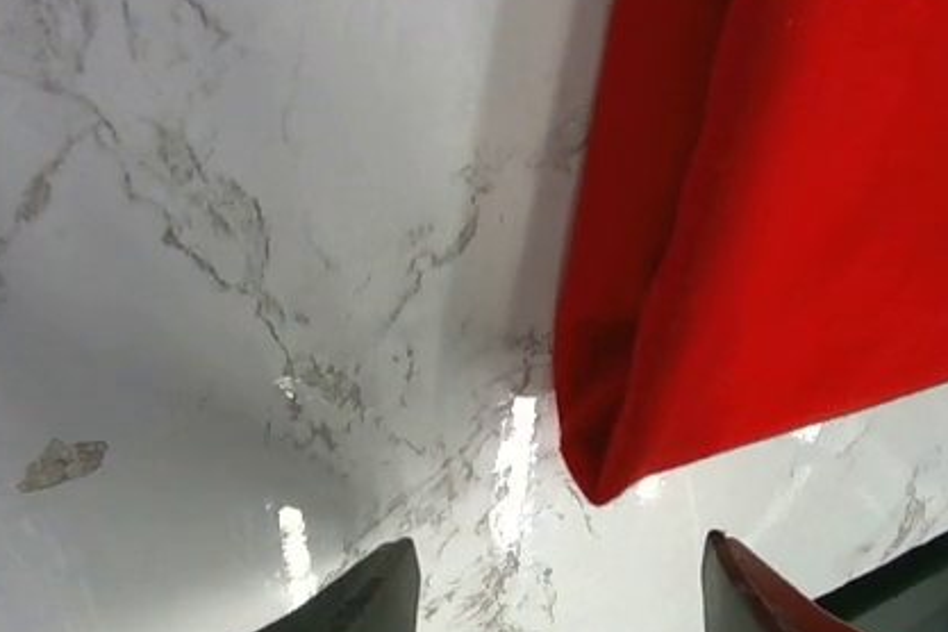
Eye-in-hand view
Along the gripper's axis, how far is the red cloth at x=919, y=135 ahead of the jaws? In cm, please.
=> 4.6
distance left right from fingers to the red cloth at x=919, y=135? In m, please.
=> right: 0.058
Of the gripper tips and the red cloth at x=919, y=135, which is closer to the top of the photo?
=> the red cloth at x=919, y=135
